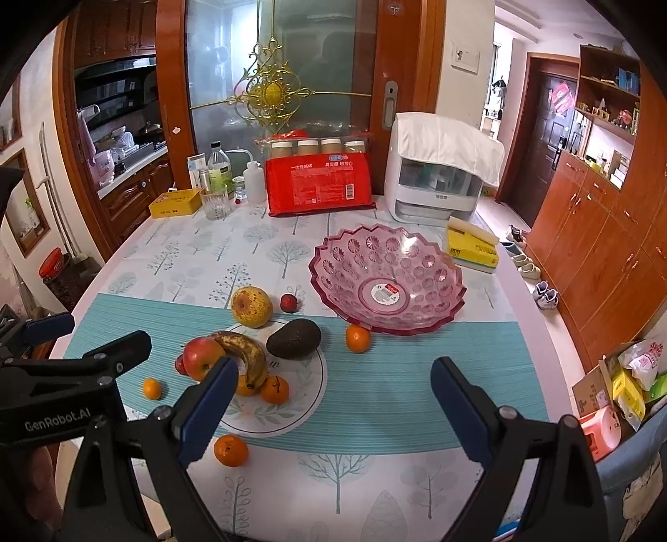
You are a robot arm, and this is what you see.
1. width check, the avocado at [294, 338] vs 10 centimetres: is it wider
Nope.
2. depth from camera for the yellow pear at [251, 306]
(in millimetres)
386 millimetres.
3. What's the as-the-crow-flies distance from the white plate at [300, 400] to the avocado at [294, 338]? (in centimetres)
9.1 centimetres.
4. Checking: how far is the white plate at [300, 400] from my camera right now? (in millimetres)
334 millimetres.
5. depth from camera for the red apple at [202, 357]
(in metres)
0.312 metres.
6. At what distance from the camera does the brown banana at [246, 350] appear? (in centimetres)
35.0 centimetres.
